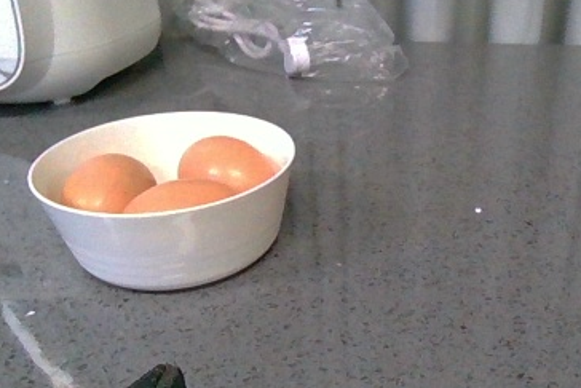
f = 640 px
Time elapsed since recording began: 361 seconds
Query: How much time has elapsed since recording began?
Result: 361 seconds
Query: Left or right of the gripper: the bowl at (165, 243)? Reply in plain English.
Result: For alignment with the bowl at (165, 243), the direction of travel is left.
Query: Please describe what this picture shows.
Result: Three brown eggs sit in a white bowl on a speckled grey countertop, with a clear plastic bag and part of a pale appliance behind it.
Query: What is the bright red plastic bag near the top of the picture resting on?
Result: The plastic bag is transparent rather than bright red, and it is resting on the countertop.
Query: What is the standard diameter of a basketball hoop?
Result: 18 inches (about 46 cm)
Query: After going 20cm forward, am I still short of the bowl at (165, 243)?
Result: No.
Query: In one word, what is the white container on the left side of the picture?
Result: Bowl
